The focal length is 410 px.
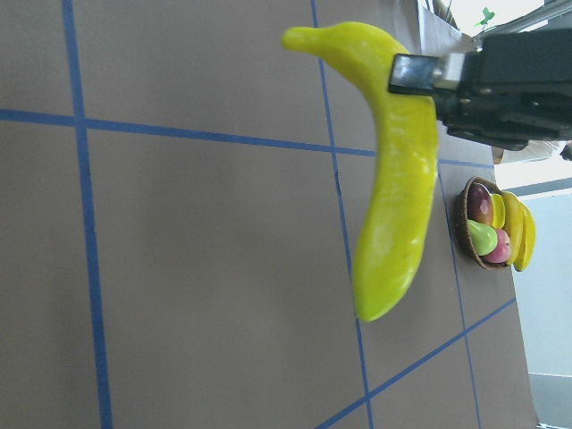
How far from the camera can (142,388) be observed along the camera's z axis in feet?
1.314

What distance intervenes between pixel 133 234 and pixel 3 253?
0.368ft

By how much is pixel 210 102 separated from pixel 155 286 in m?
0.232

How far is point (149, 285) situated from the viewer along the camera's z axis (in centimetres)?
42.0

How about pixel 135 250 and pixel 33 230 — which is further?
pixel 135 250

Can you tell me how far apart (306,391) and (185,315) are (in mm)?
219

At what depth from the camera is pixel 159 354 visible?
1.371 feet

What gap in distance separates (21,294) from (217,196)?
22.6cm

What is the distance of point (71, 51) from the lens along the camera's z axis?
0.397 m

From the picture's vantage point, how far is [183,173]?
46.7 centimetres

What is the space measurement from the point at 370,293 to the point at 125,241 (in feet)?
0.842

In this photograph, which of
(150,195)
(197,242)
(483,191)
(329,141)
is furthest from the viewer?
(483,191)

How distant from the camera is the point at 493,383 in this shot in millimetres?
1018

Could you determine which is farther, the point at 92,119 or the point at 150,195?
the point at 150,195

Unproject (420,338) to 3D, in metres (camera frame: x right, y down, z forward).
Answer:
(0.258, 0.234, 0.796)

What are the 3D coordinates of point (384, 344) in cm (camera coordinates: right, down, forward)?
(16.8, 21.9, 70.7)

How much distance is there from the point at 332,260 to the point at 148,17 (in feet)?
1.334

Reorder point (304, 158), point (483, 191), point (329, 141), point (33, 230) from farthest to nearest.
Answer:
point (483, 191) → point (329, 141) → point (304, 158) → point (33, 230)

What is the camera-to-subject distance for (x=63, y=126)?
38.2cm

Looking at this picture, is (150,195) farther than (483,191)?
No

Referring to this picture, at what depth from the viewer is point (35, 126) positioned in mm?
365

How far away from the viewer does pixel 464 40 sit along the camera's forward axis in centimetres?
121.5

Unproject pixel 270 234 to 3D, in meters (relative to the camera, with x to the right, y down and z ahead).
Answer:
(-0.021, 0.024, 0.550)
